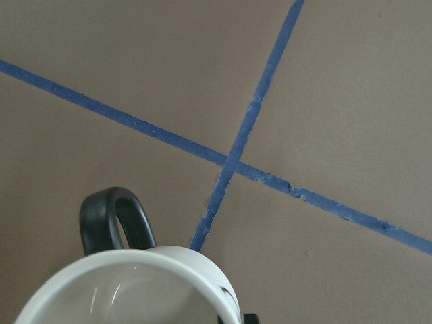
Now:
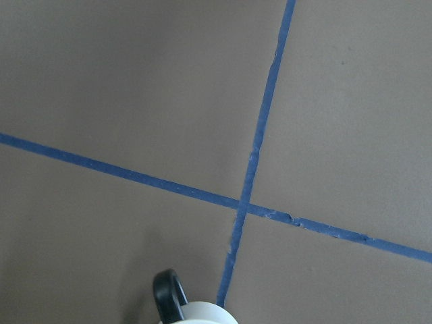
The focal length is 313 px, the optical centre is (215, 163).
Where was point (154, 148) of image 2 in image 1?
[133, 80]
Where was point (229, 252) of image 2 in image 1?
[205, 216]
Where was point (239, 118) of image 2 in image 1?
[242, 60]
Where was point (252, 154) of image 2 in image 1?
[252, 103]
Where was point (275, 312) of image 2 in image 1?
[253, 303]
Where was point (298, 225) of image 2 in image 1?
[298, 196]
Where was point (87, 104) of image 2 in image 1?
[65, 23]
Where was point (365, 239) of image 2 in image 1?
[385, 227]
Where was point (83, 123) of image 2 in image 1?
[56, 43]
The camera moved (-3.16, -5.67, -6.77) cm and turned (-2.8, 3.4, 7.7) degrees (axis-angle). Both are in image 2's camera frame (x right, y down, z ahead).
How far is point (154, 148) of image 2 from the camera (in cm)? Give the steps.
In image 1: (133, 80)
Lens distortion: small
Corrected for the turn = (133, 80) rotated by (2.8, -3.4, -7.7) degrees = (100, 75)
Disparity in y = 75 - 148 = -73 px
Pixels from centre = 75 - 163 = -88 px
Depth = (focal length × move down - pixels from centre × move ahead) / disparity = (313 × (-5.67) - (-88) × (-6.77)) / (-73) = (-1774.71 - 595.76) / (-73) = -2370.47 / (-73) = 32.5 cm
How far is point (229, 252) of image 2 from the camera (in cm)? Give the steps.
In image 1: (205, 216)
Lens distortion: small
Corrected for the turn = (205, 216) rotated by (2.8, -3.4, -7.7) degrees = (193, 203)
Disparity in y = 203 - 252 = -49 px
Pixels from centre = 203 - 163 = 40 px
Depth = (focal length × move down - pixels from centre × move ahead) / disparity = (313 × (-5.67) - 40 × (-6.77)) / (-49) = (-1774.71 - (-270.8)) / (-49) = -1503.91 / (-49) = 30.7 cm
